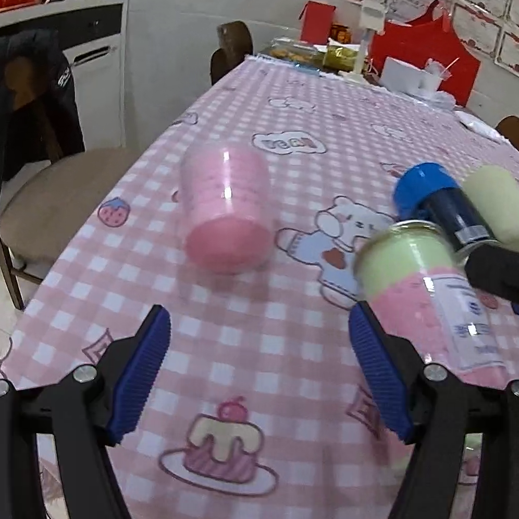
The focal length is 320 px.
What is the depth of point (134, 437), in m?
0.118
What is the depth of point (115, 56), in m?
1.192
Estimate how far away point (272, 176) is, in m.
0.312
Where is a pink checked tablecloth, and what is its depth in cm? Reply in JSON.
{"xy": [256, 331], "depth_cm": 18.0}
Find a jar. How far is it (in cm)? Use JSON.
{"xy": [428, 294], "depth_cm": 13.7}
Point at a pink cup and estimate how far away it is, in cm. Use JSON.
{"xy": [225, 211], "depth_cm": 17.6}
